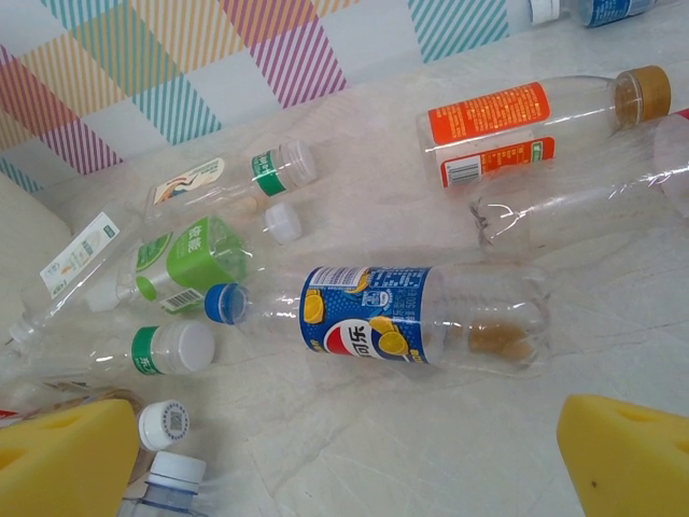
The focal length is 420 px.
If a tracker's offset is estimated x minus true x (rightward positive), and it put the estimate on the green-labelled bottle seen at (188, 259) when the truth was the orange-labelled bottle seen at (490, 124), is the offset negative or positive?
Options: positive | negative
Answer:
negative
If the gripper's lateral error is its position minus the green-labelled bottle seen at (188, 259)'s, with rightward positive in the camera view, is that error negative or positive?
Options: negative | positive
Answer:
positive
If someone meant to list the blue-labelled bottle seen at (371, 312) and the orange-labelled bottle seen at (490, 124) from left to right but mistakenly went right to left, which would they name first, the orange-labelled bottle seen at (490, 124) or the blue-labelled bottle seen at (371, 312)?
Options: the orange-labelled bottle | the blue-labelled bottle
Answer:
the orange-labelled bottle
